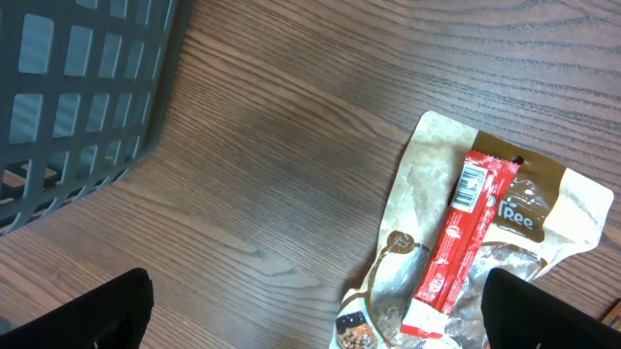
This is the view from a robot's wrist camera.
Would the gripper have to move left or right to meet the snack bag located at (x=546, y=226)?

right

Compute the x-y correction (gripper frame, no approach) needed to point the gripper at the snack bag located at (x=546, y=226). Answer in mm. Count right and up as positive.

172, -62

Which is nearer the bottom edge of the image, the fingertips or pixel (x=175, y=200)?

The fingertips.

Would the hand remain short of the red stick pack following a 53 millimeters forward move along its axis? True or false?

True.

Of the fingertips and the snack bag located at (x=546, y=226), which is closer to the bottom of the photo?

The fingertips.

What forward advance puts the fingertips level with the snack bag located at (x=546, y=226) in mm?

118

